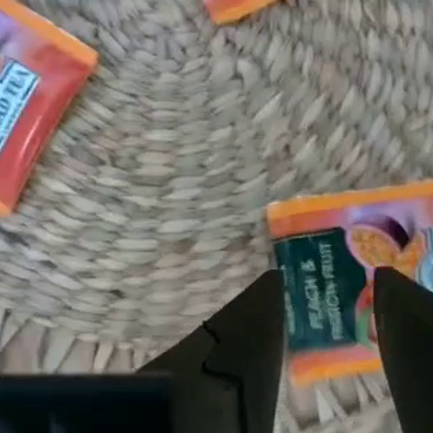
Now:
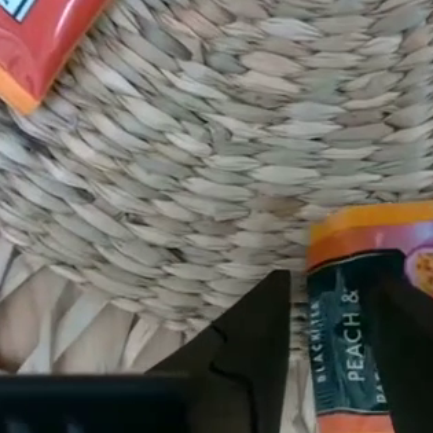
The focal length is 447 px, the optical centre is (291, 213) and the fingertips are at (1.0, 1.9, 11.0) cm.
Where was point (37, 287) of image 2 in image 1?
[25, 336]
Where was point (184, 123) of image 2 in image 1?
[108, 205]
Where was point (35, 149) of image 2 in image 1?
[13, 240]
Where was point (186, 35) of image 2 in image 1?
[99, 150]
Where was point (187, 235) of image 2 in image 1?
[122, 279]
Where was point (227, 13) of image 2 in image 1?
[122, 133]
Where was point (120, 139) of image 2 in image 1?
[68, 223]
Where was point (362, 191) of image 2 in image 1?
[231, 227]
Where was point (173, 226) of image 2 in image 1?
[112, 274]
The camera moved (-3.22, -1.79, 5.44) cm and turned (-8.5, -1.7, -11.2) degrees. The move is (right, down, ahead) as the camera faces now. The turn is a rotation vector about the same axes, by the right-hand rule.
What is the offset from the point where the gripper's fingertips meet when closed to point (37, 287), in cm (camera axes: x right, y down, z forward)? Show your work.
Match in image 1: (25, 336)
Lens distortion: small
With the camera's turn undone = (25, 336) rotated by (8.5, 1.7, 11.2) degrees = (36, 216)
Disparity in y = 216 - 287 = -71 px
Pixels from centre = 216 - 213 = 3 px
Depth = (focal length * move down - pixels from centre * move ahead) / disparity = (447 * (-1.79) - 3 * 5.44) / (-71) = (-800.13 - 16.32) / (-71) = -816.45 / (-71) = 11.5 cm
Right of the camera = (x - centre x) * depth / focal length = (37 - 291) * 11.5 / 447 = -6.5 cm
Down from the camera = (y - centre y) * depth / focal length = (287 - 213) * 11.5 / 447 = 1.9 cm
From the fingertips = (right, down, depth) - fingertips = (-6.5, 1.9, 11.5) - (1.0, 1.9, 11.0) = (-7.5, 0.0, 0.5) cm
If I closed now, would that point be between the fingertips? no
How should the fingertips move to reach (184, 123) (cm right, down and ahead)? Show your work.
Match in image 1: (108, 205)
Lens distortion: small
With the camera's turn undone = (108, 205) rotated by (8.5, 1.7, 11.2) degrees = (131, 104)
Disparity in x = 131 - 184 = -53 px
Pixels from centre = 131 - 291 = -160 px
Depth = (focal length * move right - pixels from centre * move ahead) / disparity = (447 * (-3.22) - (-160) * 5.44) / (-53) = (-1439.34 - (-870.4)) / (-53) = -568.94 / (-53) = 10.7 cm
Right of the camera = (x - centre x) * depth / focal length = (184 - 291) * 10.7 / 447 = -2.6 cm
Down from the camera = (y - centre y) * depth / focal length = (123 - 213) * 10.7 / 447 = -2.2 cm
From the fingertips = (right, down, depth) - fingertips = (-2.6, -2.2, 10.7) - (1.0, 1.9, 11.0) = (-3.6, -4.1, -0.3) cm
If I closed now, would that point be between the fingertips? no
